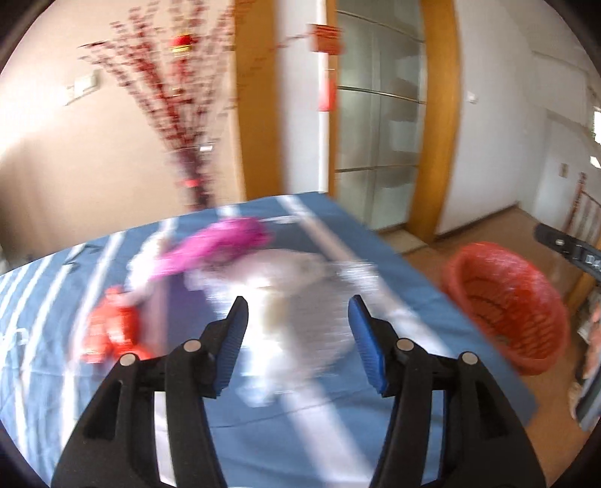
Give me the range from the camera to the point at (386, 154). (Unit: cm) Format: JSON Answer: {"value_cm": 138.2}
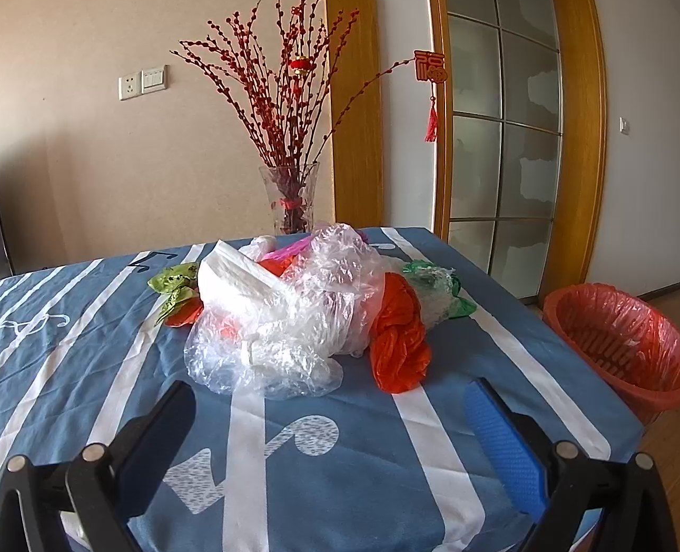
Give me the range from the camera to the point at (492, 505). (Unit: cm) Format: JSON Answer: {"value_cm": 14.7}
